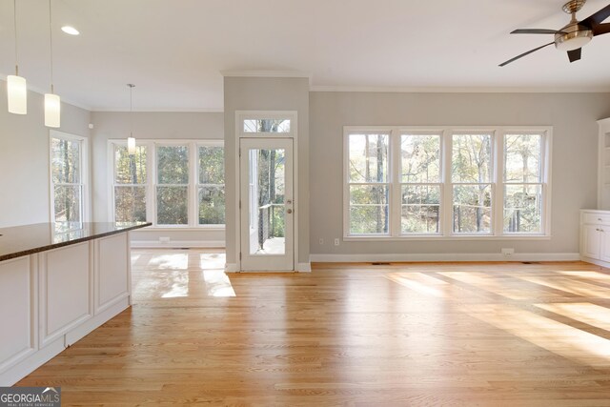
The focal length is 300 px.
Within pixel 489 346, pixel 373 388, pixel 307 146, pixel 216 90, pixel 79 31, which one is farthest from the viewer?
pixel 216 90

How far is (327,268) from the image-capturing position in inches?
188

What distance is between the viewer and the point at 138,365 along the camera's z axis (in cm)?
212

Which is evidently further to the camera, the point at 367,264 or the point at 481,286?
the point at 367,264

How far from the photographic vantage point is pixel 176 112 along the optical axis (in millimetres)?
6449

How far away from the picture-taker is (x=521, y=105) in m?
5.18

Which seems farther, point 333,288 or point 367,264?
point 367,264

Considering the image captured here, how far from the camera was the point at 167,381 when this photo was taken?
1934 mm

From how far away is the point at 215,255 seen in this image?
567 cm

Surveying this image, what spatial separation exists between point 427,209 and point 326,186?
1860mm

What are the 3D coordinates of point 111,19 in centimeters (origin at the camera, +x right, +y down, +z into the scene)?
(-200, -191, 308)

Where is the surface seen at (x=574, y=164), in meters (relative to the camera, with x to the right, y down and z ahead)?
(4.68, -0.68, 5.17)

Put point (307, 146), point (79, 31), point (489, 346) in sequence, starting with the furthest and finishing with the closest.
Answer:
point (307, 146), point (79, 31), point (489, 346)

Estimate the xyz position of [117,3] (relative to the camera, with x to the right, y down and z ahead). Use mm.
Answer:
(-1776, -1898, 2818)

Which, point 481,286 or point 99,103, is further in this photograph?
point 99,103

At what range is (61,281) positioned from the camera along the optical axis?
2.24 m

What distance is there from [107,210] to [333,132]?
515 centimetres

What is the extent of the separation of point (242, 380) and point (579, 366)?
2.36m

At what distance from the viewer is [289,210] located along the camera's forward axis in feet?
14.9

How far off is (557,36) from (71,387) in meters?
5.02

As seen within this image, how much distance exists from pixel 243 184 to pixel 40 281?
2.71m

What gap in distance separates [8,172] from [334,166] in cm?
514

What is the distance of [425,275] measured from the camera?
4.33m
